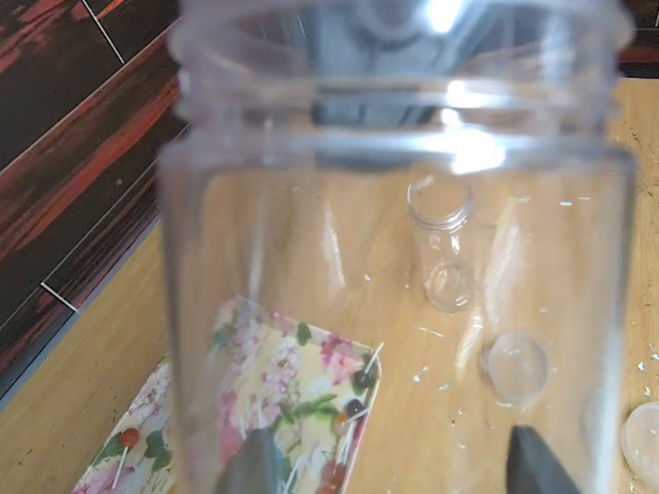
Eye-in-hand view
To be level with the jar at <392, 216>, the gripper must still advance 0.8 cm.
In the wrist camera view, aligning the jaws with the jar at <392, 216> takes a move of 0.1 cm right and 5.0 cm up.
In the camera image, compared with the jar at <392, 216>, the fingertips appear lower.
